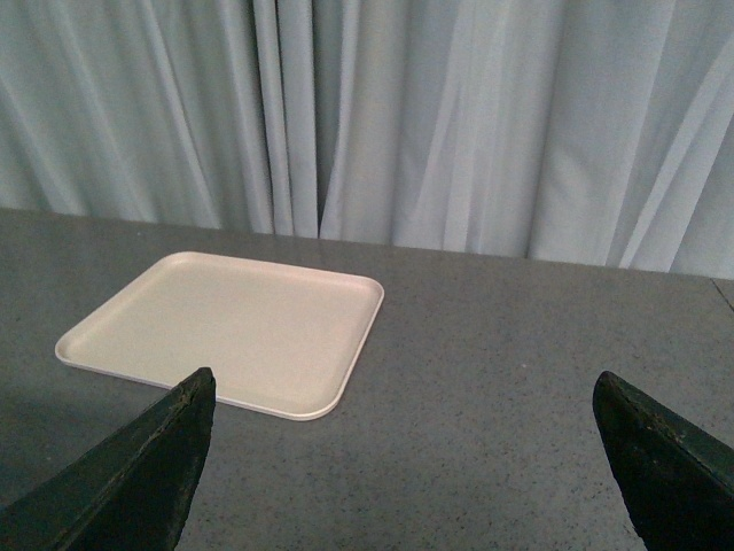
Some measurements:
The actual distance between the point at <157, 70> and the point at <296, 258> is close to 0.304 m.
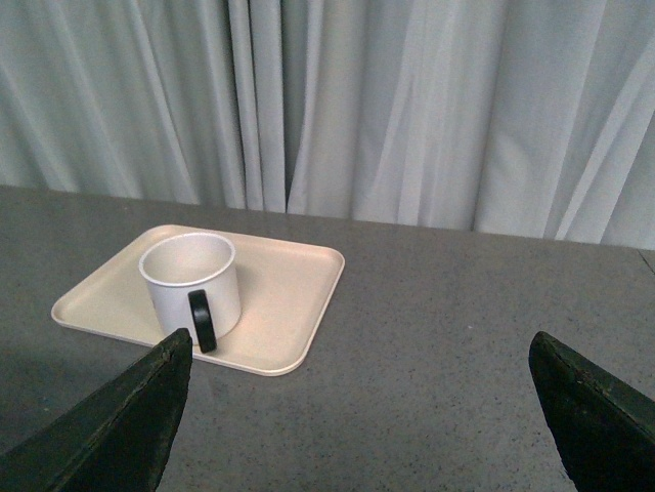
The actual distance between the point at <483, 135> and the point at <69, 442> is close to 0.585 m.
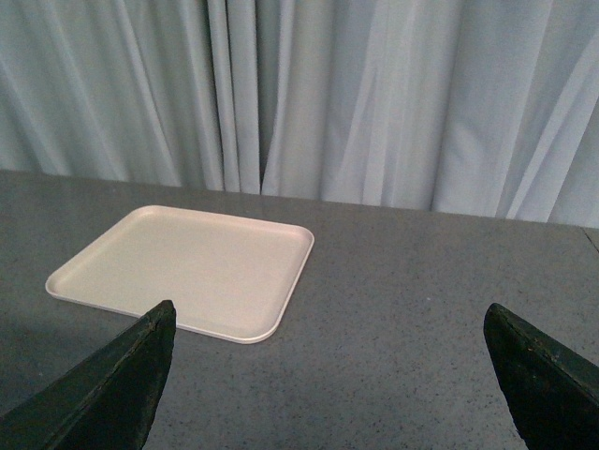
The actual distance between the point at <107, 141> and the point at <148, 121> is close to 0.111 m.
